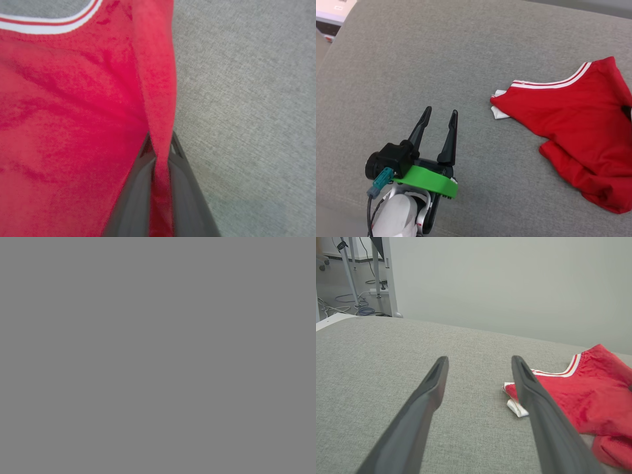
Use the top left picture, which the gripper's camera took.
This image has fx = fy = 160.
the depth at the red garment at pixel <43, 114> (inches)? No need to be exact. around 5 in
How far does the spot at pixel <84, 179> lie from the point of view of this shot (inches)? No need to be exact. around 4 in
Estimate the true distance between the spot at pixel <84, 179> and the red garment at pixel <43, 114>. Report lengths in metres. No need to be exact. around 0.06 m
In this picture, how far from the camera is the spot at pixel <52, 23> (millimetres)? around 121 mm
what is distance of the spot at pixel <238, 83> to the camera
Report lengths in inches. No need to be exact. around 4 in
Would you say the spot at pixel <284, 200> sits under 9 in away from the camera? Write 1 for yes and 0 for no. 1
